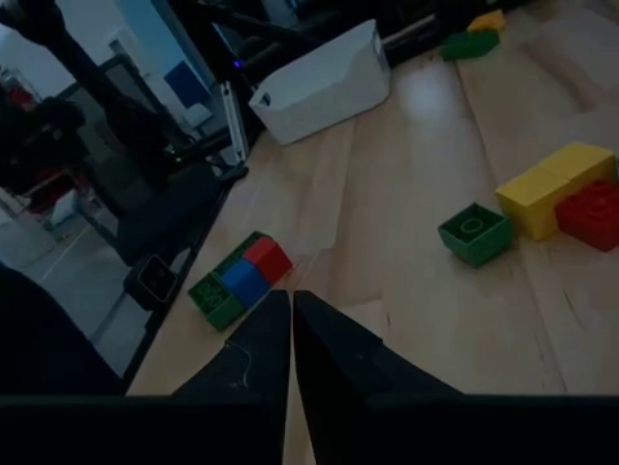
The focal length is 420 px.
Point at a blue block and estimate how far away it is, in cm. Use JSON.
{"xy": [244, 282], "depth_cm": 37.5}
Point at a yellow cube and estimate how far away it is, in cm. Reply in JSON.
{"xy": [534, 191], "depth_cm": 25.9}
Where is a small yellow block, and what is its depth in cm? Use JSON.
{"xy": [490, 21], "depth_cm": 53.0}
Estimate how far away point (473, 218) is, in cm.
28.3
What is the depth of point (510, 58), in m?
0.47
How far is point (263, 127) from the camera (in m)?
0.78
